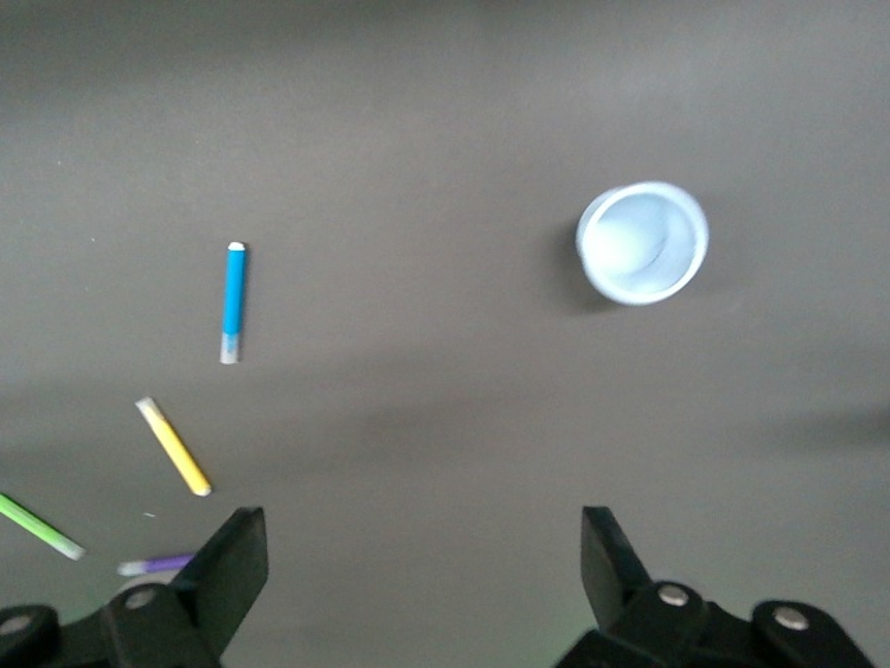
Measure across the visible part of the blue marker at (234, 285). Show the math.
Real size ≈ 13.5 cm
Endpoints: (229, 364), (237, 243)
Apparent size = sqrt((237 - 229)^2 + (364 - 243)^2) = 121 px
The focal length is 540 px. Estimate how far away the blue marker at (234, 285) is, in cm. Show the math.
Distance from the camera = focal length * real size / apparent size = 540 * 13.5 / 121 = 60.2 cm
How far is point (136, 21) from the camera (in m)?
0.505
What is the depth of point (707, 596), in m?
0.596
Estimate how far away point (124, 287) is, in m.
0.583
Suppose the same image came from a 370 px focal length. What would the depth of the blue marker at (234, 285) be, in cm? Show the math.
Distance from the camera = focal length * real size / apparent size = 370 * 13.5 / 121 = 41.3 cm
